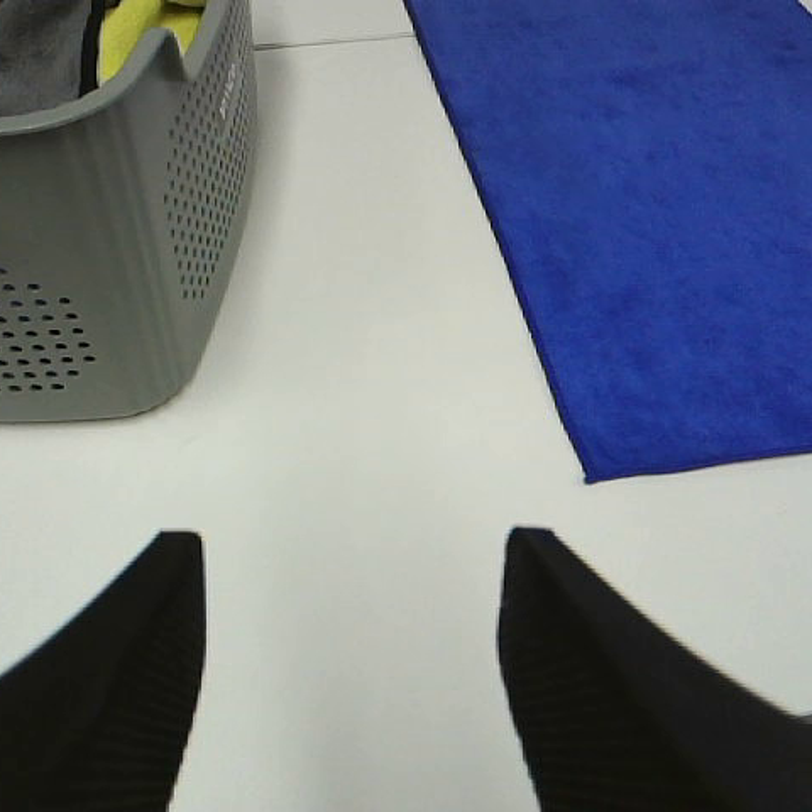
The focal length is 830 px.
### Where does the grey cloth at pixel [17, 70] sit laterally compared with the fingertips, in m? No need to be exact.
0.16 m to the left, more or less.

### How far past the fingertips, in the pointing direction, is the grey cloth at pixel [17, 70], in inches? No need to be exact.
Around 14 in to go.

